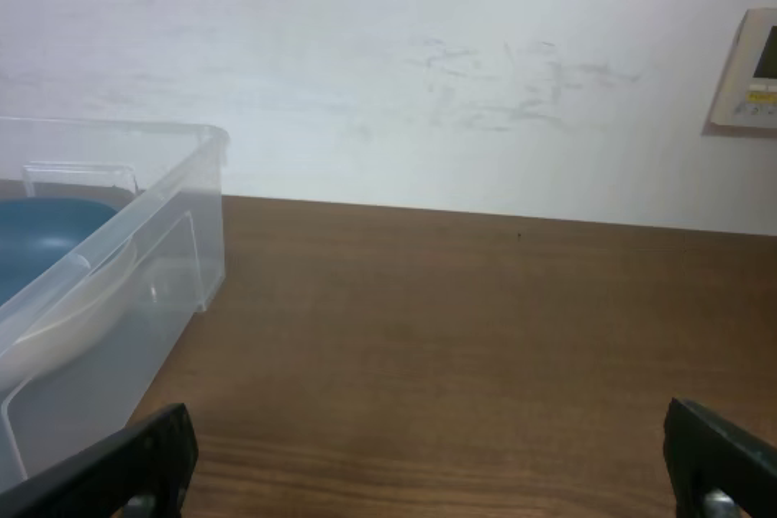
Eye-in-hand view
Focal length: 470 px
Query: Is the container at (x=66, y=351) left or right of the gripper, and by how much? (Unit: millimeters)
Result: 170 millimeters left
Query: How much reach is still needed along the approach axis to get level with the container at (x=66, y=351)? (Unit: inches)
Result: 4.4 inches
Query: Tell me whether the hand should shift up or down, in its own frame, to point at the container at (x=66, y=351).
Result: down
